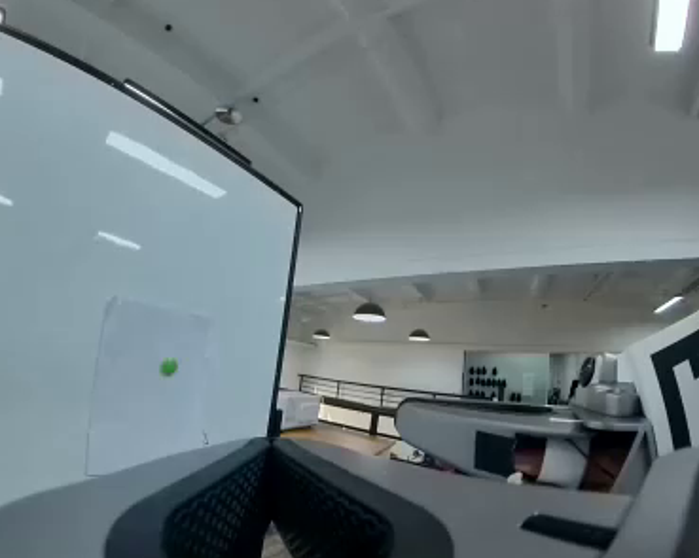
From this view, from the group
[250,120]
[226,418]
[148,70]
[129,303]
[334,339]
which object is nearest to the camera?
[129,303]

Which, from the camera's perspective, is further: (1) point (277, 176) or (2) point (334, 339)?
(2) point (334, 339)

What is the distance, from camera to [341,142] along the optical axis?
312.5cm

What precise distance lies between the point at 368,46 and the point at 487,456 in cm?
277.0

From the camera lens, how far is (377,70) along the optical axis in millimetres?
2275

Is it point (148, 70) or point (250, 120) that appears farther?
point (250, 120)

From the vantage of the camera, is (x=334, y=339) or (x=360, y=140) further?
(x=334, y=339)

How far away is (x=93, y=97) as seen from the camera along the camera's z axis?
1.038ft

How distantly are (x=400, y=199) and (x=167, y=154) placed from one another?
9.166 ft

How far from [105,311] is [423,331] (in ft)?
21.275

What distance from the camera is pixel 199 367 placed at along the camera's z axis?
0.464 m

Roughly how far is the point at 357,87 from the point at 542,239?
2047 millimetres

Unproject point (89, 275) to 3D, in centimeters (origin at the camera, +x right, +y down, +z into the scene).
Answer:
(-37.6, -1.1, 31.0)

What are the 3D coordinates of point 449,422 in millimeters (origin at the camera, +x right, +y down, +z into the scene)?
(52, 70, 133)

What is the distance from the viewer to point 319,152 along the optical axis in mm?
3258

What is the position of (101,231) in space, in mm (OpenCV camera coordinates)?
(-373, -81, 331)

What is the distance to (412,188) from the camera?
2.998m

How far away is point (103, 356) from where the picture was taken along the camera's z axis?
0.313 m

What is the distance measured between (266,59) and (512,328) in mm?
6581

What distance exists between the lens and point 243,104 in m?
2.496

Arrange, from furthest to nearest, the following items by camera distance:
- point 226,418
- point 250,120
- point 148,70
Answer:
point 250,120, point 148,70, point 226,418

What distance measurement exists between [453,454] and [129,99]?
25.81 inches

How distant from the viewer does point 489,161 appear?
265.7 centimetres
